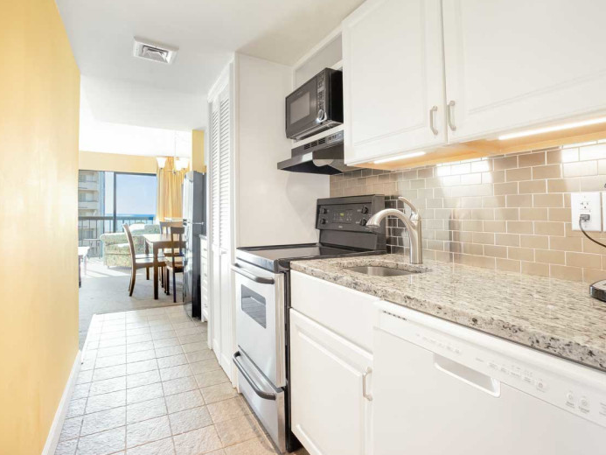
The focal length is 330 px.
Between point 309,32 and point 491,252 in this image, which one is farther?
point 309,32

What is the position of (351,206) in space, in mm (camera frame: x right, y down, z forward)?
(305, -134, 2077)

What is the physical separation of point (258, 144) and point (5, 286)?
149 centimetres

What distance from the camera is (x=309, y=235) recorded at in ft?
7.94

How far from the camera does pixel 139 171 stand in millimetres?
7947

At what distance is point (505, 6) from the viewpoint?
38.3 inches

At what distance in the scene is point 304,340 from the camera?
1469mm

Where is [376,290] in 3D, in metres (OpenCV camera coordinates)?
(0.24, 0.20, 1.05)

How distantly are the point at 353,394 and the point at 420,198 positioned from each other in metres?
1.00

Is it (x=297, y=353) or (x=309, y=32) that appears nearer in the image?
(x=297, y=353)

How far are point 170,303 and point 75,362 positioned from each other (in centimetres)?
210

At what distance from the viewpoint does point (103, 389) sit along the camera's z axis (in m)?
2.30

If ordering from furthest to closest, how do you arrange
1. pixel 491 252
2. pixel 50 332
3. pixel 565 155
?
1. pixel 50 332
2. pixel 491 252
3. pixel 565 155

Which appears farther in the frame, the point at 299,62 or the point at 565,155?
the point at 299,62

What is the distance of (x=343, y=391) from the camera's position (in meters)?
1.22

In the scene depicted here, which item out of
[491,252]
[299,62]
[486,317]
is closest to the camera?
[486,317]

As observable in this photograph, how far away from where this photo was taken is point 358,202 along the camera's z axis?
2.00m

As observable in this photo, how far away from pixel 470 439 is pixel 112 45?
104 inches

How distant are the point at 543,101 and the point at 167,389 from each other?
252cm

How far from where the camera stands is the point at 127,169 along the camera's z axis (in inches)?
309

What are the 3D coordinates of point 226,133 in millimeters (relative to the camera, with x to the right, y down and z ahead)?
(-549, -677, 2437)

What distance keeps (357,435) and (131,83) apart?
9.71 ft

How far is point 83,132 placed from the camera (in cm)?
548
